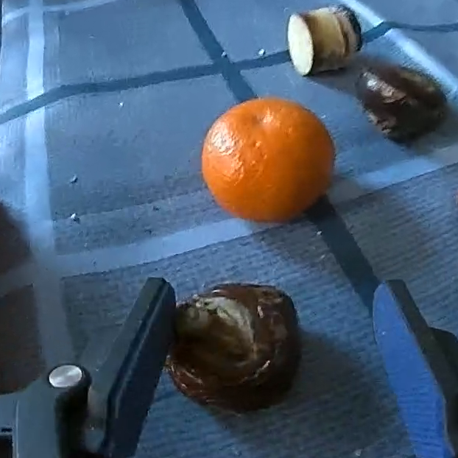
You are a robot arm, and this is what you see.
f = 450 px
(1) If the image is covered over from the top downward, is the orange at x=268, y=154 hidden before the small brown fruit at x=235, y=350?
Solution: yes
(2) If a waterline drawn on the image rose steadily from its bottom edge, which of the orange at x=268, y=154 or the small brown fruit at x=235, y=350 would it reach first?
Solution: the small brown fruit
